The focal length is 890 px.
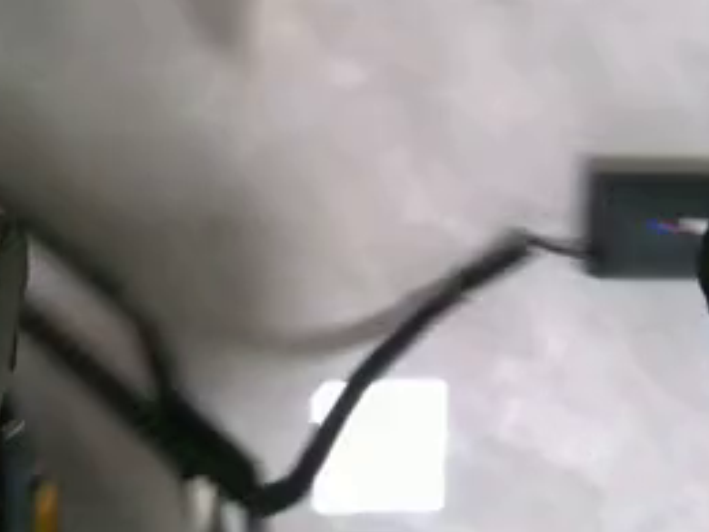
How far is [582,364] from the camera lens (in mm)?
833

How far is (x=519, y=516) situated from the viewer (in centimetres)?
83.5

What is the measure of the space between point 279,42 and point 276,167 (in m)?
0.111

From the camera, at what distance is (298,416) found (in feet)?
2.641

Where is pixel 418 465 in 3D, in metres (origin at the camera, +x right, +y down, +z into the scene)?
(0.057, 0.183, 0.822)

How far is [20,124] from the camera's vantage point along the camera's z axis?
76.1 cm

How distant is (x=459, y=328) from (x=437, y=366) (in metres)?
0.040

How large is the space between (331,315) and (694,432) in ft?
1.170

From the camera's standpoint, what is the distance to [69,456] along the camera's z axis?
22.31 inches

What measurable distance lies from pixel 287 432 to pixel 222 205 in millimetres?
212

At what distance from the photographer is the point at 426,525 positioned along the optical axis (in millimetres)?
829

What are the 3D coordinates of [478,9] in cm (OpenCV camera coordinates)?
(11.0, -23.0, 80.9)

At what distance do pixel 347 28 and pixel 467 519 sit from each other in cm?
46.1

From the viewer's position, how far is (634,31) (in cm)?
82.8

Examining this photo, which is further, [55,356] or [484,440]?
[484,440]

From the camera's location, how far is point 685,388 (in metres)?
0.845

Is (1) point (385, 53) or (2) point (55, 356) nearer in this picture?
(2) point (55, 356)

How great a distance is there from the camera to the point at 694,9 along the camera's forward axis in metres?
0.834

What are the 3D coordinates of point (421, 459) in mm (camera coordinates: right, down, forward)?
(59, 178, 822)

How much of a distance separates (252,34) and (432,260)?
0.257 meters

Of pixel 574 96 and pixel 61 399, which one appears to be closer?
pixel 61 399
